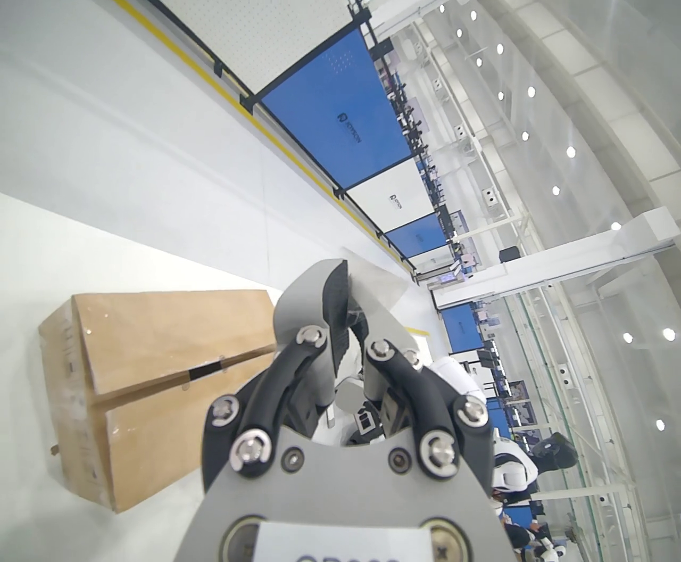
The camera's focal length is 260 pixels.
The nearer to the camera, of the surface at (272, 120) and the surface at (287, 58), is the surface at (287, 58).
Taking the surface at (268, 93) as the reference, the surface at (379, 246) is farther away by 2.36 metres.
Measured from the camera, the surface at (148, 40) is 1.36 metres away.
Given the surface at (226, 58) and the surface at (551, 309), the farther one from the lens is the surface at (551, 309).
